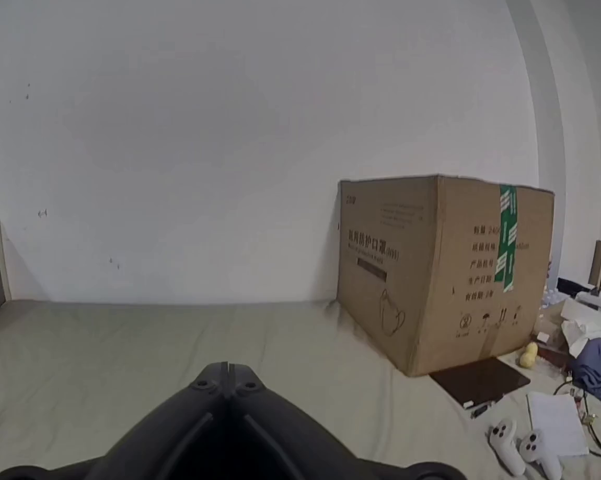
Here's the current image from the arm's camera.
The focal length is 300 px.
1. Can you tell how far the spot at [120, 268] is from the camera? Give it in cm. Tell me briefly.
About 103.2 cm from the camera.
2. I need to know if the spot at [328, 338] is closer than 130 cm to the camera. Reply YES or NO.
YES
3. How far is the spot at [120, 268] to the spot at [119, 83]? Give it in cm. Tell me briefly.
I get 76.3 cm.
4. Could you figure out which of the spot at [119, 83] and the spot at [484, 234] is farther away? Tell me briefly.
Looks like the spot at [119, 83].
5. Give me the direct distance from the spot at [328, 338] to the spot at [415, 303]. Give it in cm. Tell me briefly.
They're about 30.9 cm apart.
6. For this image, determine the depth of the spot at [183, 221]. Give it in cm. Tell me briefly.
Close to 107.0 cm.
